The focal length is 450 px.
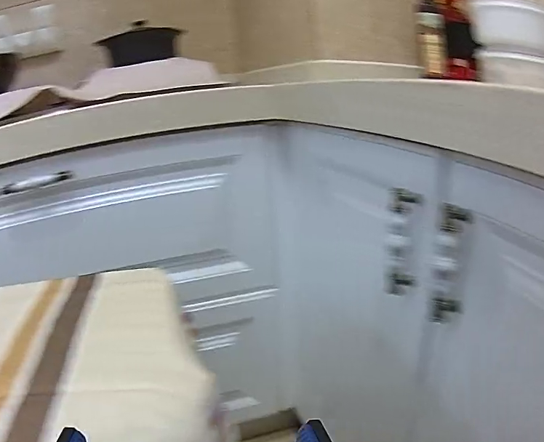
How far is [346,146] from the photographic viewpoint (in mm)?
587

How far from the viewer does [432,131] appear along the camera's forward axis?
38.7 cm

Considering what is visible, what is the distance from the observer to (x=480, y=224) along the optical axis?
0.381 m

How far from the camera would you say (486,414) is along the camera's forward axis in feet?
1.231

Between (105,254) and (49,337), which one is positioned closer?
(49,337)

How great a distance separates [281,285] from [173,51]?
0.562 meters

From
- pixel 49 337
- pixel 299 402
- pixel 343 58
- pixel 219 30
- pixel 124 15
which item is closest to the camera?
pixel 49 337

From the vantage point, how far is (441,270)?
40.2 centimetres

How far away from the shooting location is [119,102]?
0.651 m

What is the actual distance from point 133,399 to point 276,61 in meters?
0.923

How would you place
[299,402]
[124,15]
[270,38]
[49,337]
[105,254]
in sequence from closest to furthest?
1. [49,337]
2. [105,254]
3. [299,402]
4. [270,38]
5. [124,15]

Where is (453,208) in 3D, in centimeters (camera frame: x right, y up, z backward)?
(16.6, 1.9, -38.7)

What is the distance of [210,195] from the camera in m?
0.761

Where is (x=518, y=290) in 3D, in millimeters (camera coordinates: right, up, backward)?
(214, -46, -340)

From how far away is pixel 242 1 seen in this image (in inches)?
44.62

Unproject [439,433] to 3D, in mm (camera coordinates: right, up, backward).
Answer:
(204, -230, -450)

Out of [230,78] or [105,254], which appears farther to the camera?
[230,78]

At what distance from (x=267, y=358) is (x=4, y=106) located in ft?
2.330

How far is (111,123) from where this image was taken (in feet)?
2.148

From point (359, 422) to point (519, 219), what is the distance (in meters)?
0.454

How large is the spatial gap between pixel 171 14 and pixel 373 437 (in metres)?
1.163

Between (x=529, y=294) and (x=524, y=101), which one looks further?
(x=529, y=294)

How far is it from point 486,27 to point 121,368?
2.739 ft
